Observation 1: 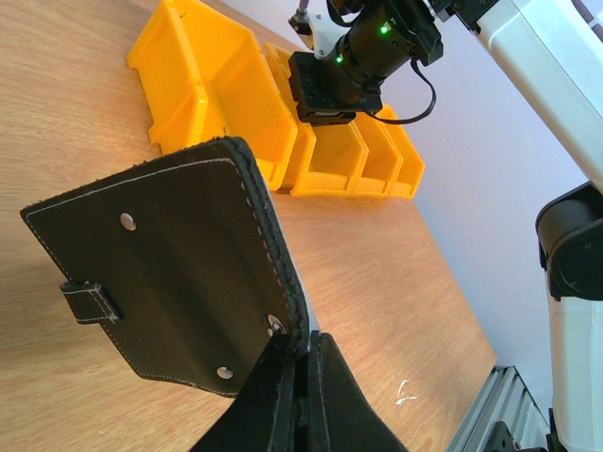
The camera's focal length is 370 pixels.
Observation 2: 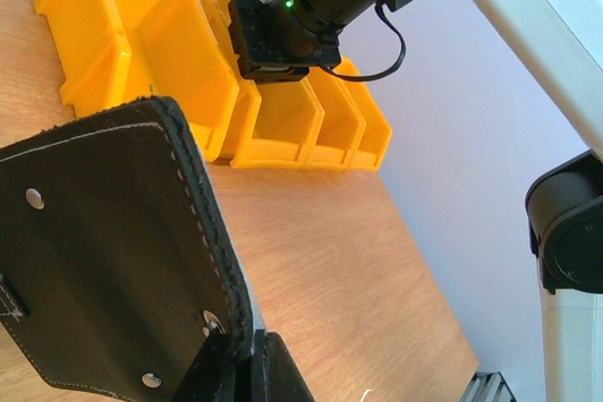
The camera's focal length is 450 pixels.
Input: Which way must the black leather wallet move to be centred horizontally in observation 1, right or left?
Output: right
